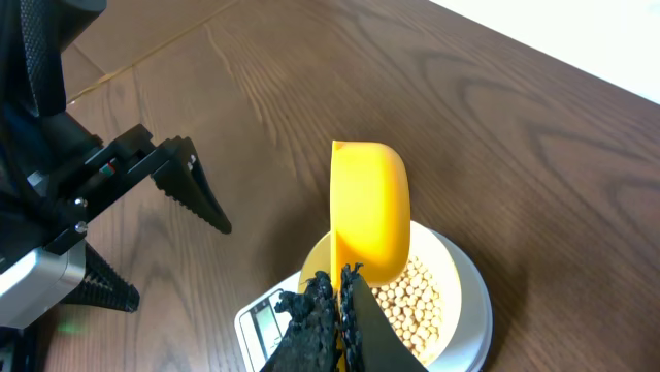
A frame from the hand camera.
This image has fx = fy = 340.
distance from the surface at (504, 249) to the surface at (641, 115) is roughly 21 cm
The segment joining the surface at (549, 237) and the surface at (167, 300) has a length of 41 cm.
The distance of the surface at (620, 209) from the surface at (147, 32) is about 89 cm.
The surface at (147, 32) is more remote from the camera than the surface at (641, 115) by 41 cm.
